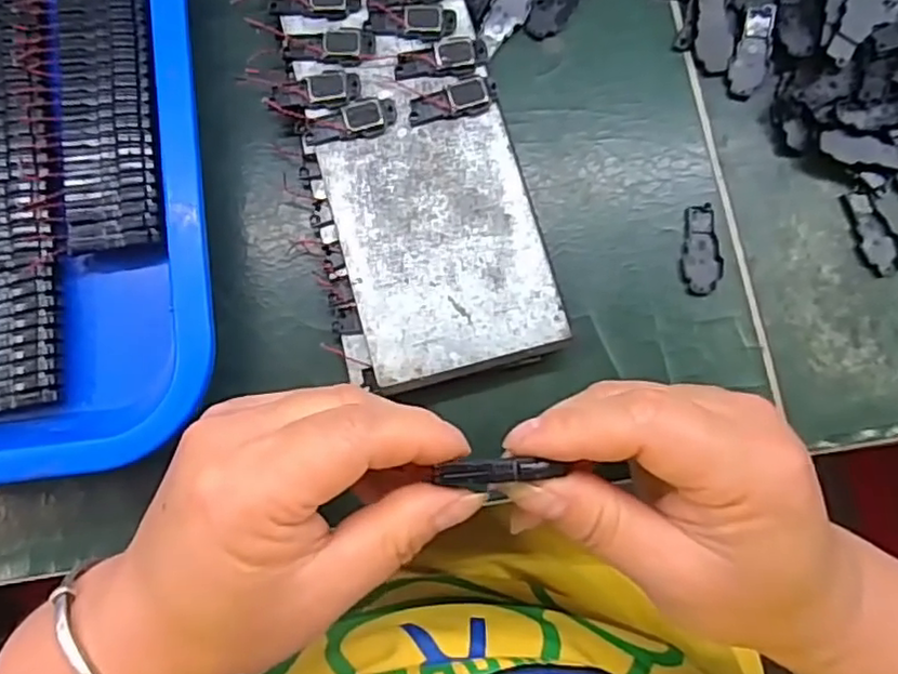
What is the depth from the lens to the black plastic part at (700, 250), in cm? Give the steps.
Opposite edges: (689, 206), (706, 296)
Physical size across the view ≈ 3.9 cm
Size in the image = sqrt((706 - 689)^2 + (296 - 206)^2) = 92 px
Focal length ≈ 690 px
Depth = focal length * physical size / size in the image = 690 * 3.9 / 92 = 29.2 cm
